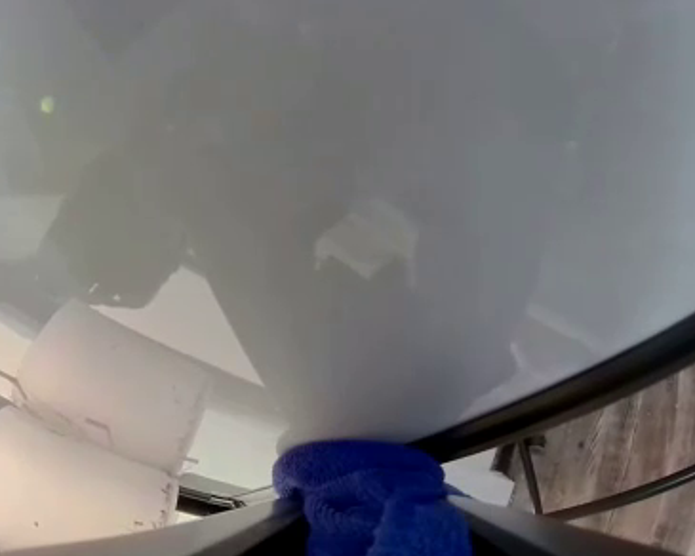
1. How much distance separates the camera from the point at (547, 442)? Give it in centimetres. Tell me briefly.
Looks like 65.6cm.
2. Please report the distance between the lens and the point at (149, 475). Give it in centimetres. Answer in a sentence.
That's 11.7cm.
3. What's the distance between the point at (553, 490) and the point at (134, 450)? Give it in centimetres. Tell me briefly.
Looks like 95.7cm.
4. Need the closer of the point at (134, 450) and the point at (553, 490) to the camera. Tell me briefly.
The point at (134, 450), it seems.
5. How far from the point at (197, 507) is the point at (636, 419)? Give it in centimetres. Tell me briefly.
Approximately 97.6cm.
